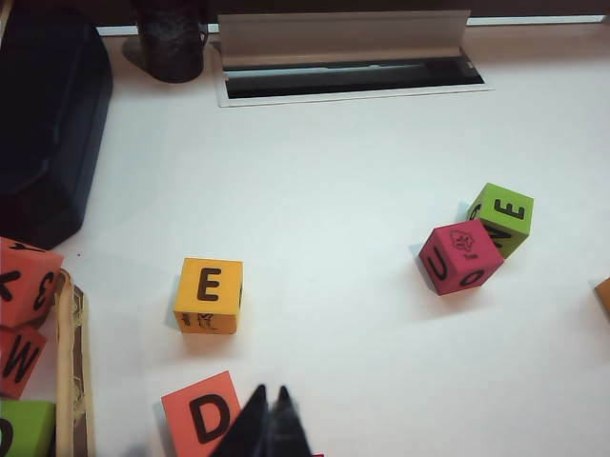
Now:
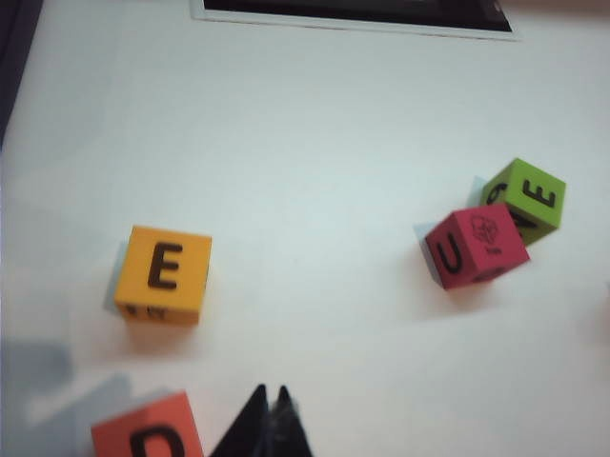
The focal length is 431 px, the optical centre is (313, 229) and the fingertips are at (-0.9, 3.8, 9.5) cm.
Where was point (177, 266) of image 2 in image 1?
[218, 284]
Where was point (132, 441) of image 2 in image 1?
[191, 406]
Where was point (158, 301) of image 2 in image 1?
[205, 309]
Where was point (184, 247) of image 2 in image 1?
[222, 269]
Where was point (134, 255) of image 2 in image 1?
[186, 278]
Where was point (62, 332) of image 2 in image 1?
[135, 342]
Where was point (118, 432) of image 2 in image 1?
[181, 399]
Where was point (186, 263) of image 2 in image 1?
[224, 281]
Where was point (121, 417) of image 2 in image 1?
[182, 389]
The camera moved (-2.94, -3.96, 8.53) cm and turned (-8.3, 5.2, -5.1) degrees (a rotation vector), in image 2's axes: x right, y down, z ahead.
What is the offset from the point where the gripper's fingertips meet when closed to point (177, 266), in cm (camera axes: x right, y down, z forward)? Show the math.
In image 1: (218, 284)
Lens distortion: small
Without the rotation = (218, 284) rotated by (8.3, -5.2, 5.1) degrees = (175, 211)
Disparity in y = 211 - 266 = -55 px
Pixels from centre = 211 - 229 = -18 px
Depth = (focal length × move down - pixels from centre × move ahead) / disparity = (431 × (-3.96) - (-18) × 8.53) / (-55) = (-1706.76 - (-153.54)) / (-55) = -1553.22 / (-55) = 28.2 cm
Right of the camera = (x - centre x) × depth / focal length = (177 - 313) × 28.2 / 431 = -8.9 cm
Down from the camera = (y - centre y) × depth / focal length = (266 - 229) × 28.2 / 431 = 2.4 cm
Offset = (right, down, depth) - fingertips = (-8.9, 2.4, 28.2) - (-0.9, 3.8, 9.5) = (-8.0, -1.4, 18.7) cm
If I closed now, would that point be between the fingertips? no
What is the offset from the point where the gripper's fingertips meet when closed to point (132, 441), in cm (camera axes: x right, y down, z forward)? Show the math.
In image 1: (191, 406)
Lens distortion: small
Without the rotation = (191, 406) rotated by (8.3, -5.2, 5.1) degrees = (142, 328)
Disparity in y = 328 - 441 = -113 px
Pixels from centre = 328 - 229 = 99 px
Depth = (focal length × move down - pixels from centre × move ahead) / disparity = (431 × (-3.96) - 99 × 8.53) / (-113) = (-1706.76 - 844.47) / (-113) = -2551.23 / (-113) = 22.6 cm
Right of the camera = (x - centre x) × depth / focal length = (132 - 313) × 22.6 / 431 = -9.5 cm
Down from the camera = (y - centre y) × depth / focal length = (441 - 229) × 22.6 / 431 = 11.1 cm
Offset = (right, down, depth) - fingertips = (-9.5, 11.1, 22.6) - (-0.9, 3.8, 9.5) = (-8.6, 7.3, 13.1) cm
If I closed now, would that point be between the fingertips? no
